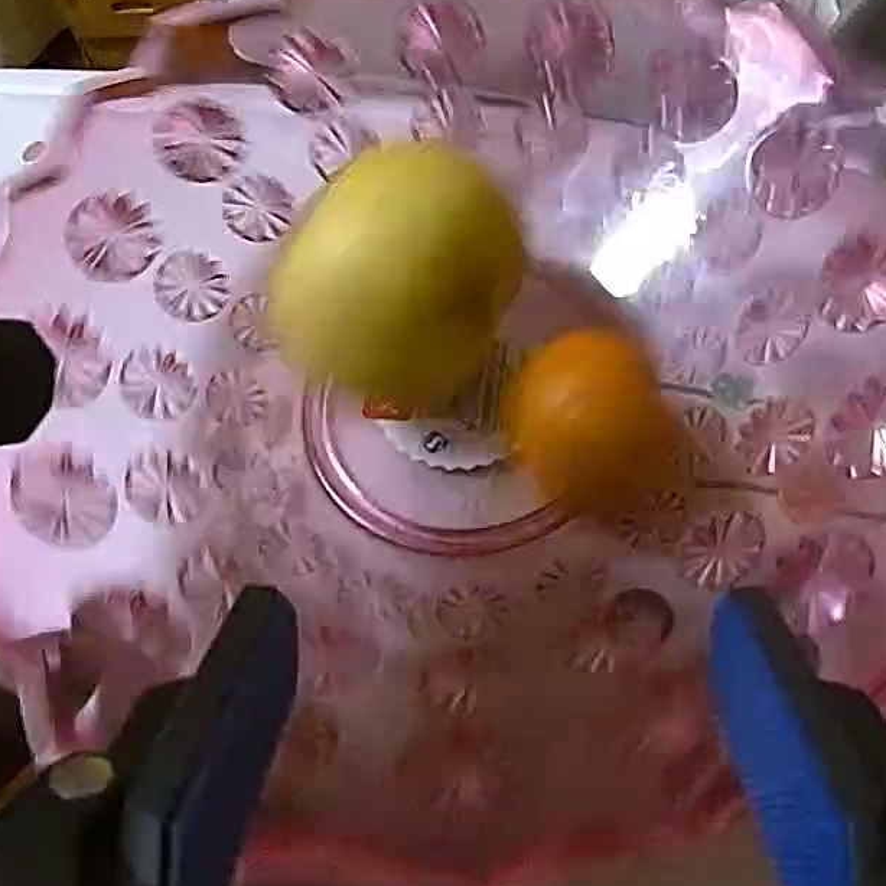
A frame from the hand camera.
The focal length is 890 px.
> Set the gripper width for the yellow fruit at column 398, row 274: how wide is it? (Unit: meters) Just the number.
0.056
